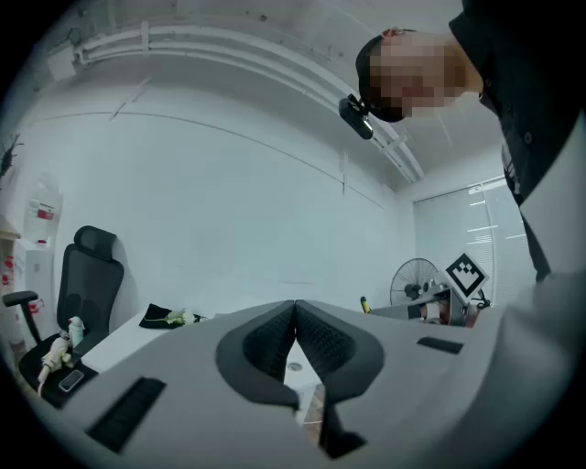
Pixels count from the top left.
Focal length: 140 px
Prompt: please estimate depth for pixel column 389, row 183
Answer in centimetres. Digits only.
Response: 214.6

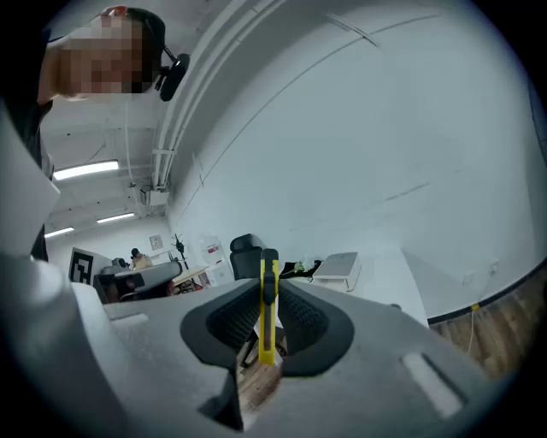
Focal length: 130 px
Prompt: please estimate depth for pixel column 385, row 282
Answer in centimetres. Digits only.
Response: 65.8

